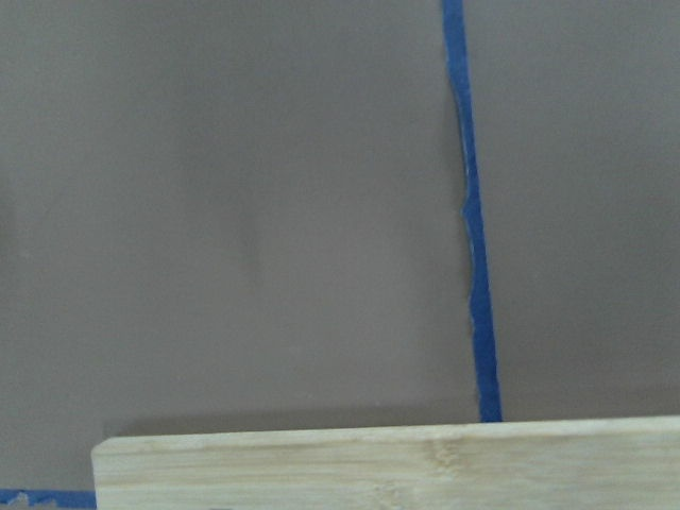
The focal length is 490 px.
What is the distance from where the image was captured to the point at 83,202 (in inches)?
10.97

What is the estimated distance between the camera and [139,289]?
0.274 meters

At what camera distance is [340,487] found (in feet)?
0.784

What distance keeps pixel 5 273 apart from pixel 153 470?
0.146 metres

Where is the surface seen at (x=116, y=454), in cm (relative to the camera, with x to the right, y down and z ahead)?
(-12.2, 10.9, 26.5)

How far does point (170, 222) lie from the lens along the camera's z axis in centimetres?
26.7

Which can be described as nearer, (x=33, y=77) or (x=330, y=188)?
(x=330, y=188)

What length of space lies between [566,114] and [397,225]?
91 millimetres

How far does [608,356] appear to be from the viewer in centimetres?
22.3

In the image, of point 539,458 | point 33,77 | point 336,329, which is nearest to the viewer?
point 539,458

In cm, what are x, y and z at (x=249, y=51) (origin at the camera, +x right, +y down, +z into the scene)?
(-4.8, -10.5, 25.5)

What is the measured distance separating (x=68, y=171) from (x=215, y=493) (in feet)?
0.640

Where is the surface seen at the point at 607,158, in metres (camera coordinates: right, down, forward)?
(0.118, -0.042, 0.218)

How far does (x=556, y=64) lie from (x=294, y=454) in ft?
0.728

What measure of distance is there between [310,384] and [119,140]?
0.557ft

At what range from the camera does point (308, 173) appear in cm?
24.9

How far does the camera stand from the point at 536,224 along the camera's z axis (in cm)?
22.5

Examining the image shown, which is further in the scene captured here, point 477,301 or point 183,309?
point 183,309

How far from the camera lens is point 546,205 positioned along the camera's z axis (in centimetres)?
22.3

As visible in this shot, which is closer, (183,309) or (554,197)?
(554,197)

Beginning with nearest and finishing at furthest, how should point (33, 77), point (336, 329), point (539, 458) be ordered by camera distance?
point (539, 458), point (336, 329), point (33, 77)

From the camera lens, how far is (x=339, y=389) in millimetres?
252

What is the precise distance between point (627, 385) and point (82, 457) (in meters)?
0.293
